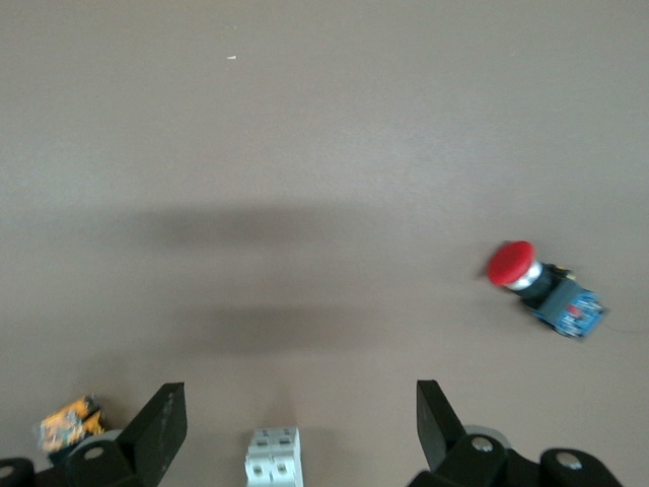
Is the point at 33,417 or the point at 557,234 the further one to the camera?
the point at 33,417

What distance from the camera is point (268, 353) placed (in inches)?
12.10

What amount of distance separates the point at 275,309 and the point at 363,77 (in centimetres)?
18.4

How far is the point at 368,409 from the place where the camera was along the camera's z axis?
312 millimetres

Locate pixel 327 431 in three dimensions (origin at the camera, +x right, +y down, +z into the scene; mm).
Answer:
(0, 151, 315)

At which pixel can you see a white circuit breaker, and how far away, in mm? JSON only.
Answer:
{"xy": [274, 457], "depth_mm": 281}

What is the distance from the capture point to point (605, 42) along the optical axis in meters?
0.28

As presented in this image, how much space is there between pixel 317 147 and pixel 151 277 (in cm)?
16.1

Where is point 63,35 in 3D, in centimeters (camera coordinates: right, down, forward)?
(-18.9, -15.1, 27.9)

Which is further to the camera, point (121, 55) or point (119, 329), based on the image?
point (119, 329)

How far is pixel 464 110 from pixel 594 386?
0.785 feet

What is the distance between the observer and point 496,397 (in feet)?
1.02

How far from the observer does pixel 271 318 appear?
0.997 feet

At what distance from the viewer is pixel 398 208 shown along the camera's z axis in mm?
293

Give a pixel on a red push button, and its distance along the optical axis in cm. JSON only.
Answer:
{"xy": [543, 285], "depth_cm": 27.1}

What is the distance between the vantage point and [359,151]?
0.944ft

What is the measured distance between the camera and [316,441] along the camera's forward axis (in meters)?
0.32

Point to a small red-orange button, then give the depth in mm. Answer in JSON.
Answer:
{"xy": [72, 425], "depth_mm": 288}

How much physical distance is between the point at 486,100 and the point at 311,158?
0.436 feet
